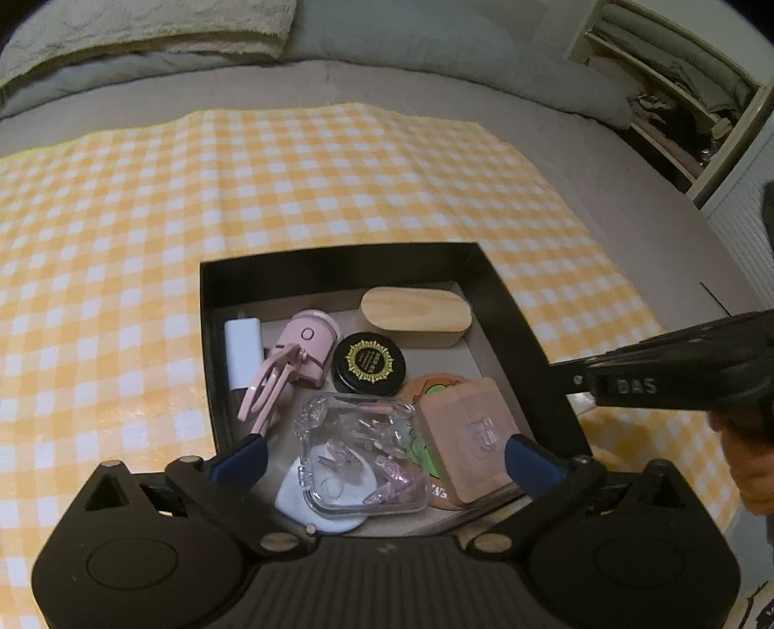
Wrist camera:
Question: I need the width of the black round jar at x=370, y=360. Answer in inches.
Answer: 1.9 inches wide.

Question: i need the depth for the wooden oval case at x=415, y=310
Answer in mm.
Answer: I'd estimate 261 millimeters.

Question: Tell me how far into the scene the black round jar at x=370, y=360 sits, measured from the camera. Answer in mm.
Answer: Roughly 236 millimeters.

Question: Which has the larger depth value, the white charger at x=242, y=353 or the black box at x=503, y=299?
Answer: The black box sits farther back.

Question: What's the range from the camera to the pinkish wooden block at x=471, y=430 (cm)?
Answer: Looks like 22.2 centimeters.

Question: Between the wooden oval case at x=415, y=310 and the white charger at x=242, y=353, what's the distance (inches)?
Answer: About 4.9 inches.

